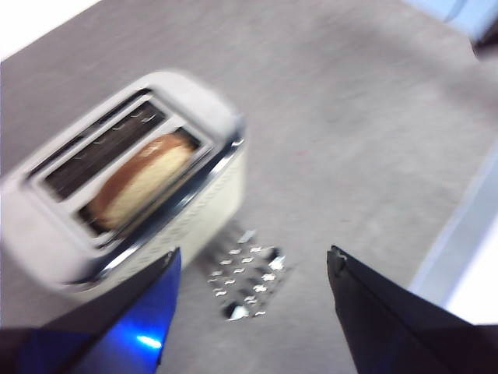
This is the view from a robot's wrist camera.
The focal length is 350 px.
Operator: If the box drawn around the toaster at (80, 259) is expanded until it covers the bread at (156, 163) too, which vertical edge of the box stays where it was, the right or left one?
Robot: Left.
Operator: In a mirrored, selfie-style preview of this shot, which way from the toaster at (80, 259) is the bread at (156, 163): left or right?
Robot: Left.
